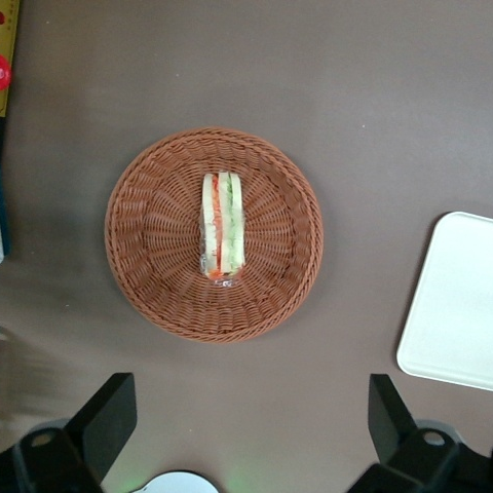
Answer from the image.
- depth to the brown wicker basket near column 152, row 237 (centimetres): 58.2
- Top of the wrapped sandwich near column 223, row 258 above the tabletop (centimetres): 6.1
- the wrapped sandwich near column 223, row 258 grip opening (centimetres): 5.6
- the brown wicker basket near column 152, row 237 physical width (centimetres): 29.7
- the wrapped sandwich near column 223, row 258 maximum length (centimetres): 16.8
